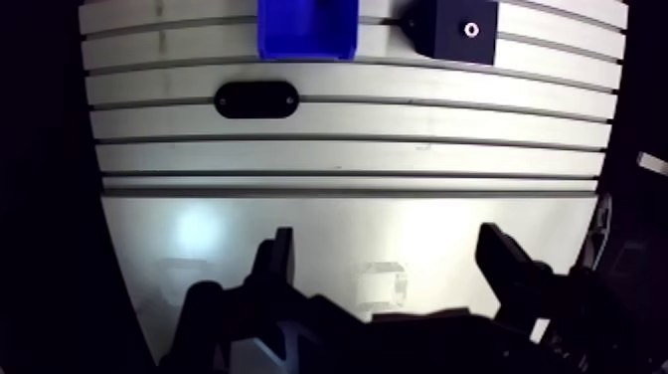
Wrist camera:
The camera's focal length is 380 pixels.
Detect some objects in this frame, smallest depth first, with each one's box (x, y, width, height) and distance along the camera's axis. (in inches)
- black box: [401, 0, 97, 65]; 14.3 in
- blue plastic bin: [257, 0, 102, 60]; 16.6 in
- black oval plate: [214, 82, 85, 36]; 17.6 in

